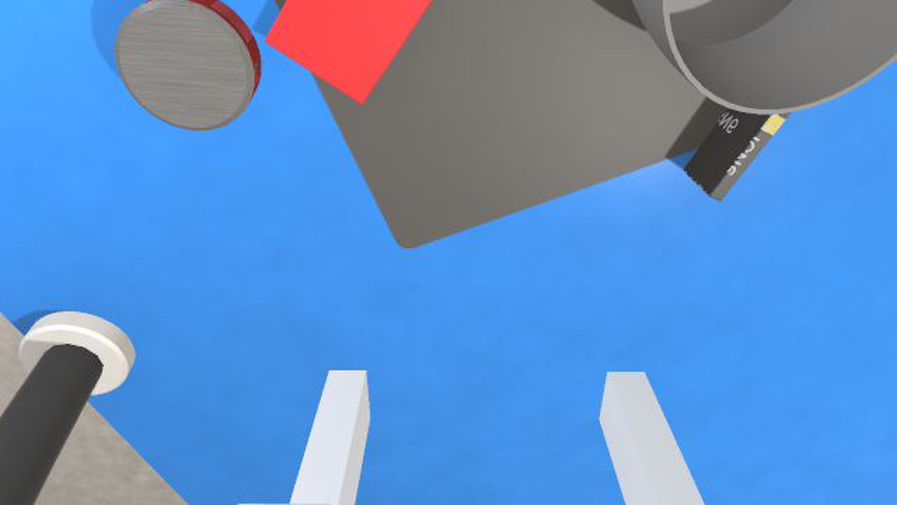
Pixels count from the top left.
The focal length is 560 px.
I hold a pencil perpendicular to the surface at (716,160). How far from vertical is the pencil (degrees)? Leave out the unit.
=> 90
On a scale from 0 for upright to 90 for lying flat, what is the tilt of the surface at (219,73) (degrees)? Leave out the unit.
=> 90
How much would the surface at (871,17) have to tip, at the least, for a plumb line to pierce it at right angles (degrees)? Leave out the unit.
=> 83
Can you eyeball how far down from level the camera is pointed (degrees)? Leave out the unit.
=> 55
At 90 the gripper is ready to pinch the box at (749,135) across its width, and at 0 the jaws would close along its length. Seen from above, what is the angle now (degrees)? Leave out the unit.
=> 66
